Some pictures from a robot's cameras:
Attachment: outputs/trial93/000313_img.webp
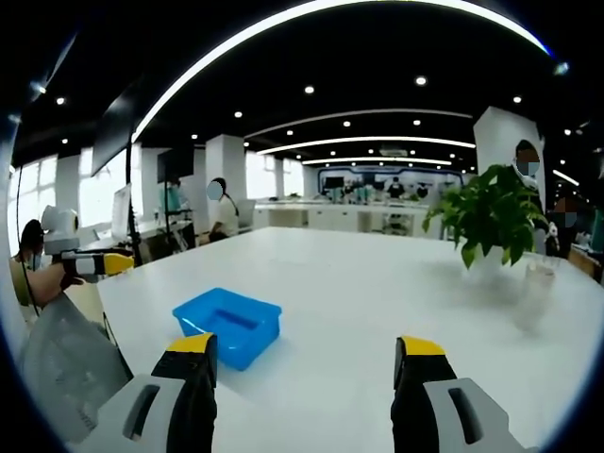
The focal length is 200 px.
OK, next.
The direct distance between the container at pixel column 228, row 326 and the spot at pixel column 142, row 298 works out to 304 millimeters.
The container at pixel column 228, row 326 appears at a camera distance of 331 millimeters.
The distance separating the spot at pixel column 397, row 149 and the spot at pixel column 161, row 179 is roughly 5178 millimeters.
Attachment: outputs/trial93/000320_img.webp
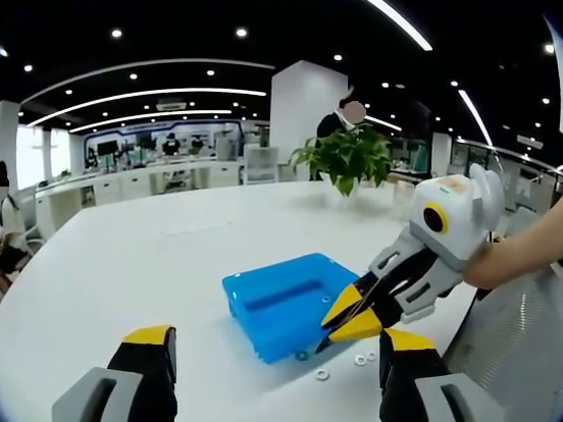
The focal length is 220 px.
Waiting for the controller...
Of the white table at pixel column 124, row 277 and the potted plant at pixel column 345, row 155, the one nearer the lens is the white table.
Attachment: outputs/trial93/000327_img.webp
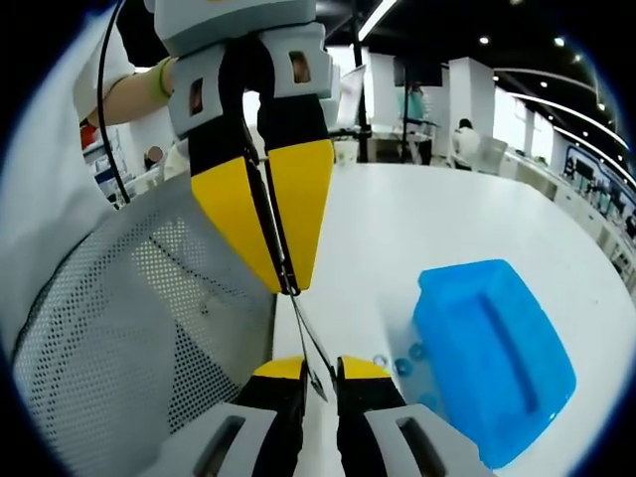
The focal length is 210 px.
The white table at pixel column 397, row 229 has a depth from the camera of 314 millimeters.
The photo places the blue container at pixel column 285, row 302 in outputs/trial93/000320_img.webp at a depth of 298 millimeters.
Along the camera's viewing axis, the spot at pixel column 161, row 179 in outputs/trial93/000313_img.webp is 1586 millimeters out.
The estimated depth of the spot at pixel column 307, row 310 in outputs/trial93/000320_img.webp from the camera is 281 millimeters.
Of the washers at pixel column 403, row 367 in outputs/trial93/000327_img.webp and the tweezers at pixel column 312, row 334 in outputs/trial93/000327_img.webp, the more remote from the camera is the tweezers.
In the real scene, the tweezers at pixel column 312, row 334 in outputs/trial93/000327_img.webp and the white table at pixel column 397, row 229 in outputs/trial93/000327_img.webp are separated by 216 millimeters, point to point.
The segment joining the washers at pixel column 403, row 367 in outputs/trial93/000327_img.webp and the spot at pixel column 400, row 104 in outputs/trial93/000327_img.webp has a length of 2004 millimeters.
